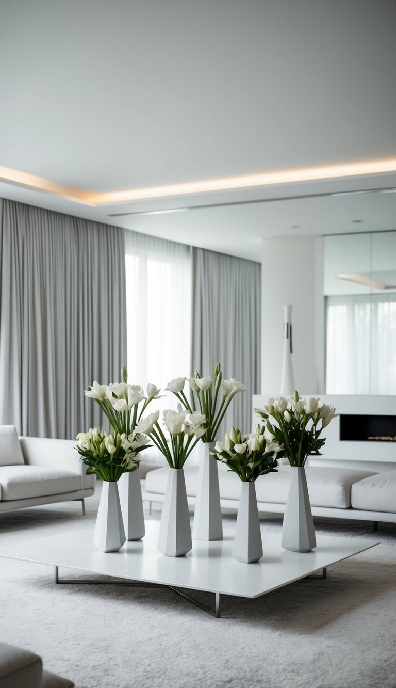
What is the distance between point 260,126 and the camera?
203 inches

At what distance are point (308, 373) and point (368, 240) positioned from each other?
5.42ft

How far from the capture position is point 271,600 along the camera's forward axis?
10.9 feet

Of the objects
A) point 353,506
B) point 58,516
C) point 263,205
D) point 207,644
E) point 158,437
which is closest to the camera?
point 207,644

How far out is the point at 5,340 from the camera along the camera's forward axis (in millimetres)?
6863

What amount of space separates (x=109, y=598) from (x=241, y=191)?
13.6 ft

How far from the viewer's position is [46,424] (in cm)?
740

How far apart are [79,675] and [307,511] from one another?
143cm

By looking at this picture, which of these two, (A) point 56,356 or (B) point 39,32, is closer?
(B) point 39,32

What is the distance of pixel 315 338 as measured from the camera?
27.6ft

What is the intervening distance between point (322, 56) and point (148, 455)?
6053 millimetres

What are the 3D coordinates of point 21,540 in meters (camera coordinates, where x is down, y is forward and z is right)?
(1.27, 4.71, -1.14)

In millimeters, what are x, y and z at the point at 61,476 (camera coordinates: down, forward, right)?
(988, 5430, -1017)

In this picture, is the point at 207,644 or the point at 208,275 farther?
the point at 208,275

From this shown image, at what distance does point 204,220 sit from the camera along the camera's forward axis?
7.73 metres

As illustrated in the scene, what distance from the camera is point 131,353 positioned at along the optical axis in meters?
8.67

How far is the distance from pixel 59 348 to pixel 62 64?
3775mm

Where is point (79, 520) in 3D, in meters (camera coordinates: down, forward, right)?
(1.32, 5.46, -0.89)

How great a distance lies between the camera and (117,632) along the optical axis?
2.85 meters

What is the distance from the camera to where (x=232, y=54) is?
13.1 ft

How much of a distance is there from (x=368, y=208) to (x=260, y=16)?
147 inches

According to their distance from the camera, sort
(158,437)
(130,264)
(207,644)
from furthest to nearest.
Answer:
(130,264) > (158,437) > (207,644)

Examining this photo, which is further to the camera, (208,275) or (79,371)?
(208,275)
